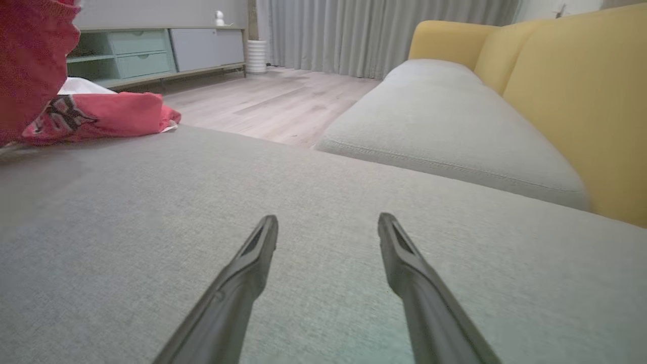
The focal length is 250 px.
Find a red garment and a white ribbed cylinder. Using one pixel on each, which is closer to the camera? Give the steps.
Red garment: pixel (82, 117), depth ≈ 34.0 cm
White ribbed cylinder: pixel (257, 66), depth ≈ 307.1 cm
Compare the depths: 34.0 < 307.1
Closer: red garment
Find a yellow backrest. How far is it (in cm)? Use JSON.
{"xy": [576, 89], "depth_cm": 61.4}
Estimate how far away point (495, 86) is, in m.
1.355
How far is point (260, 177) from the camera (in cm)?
28.5
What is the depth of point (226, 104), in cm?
191.8
